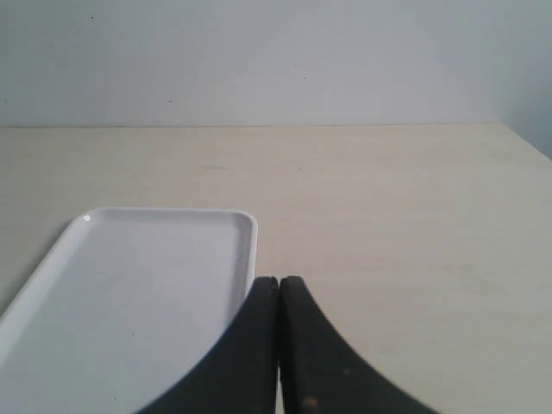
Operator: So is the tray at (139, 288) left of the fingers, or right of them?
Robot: Left
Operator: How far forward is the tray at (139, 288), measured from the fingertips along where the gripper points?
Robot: Approx. 22.7 centimetres
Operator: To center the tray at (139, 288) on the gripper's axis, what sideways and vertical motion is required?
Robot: Left 12.0 centimetres and down 14.1 centimetres
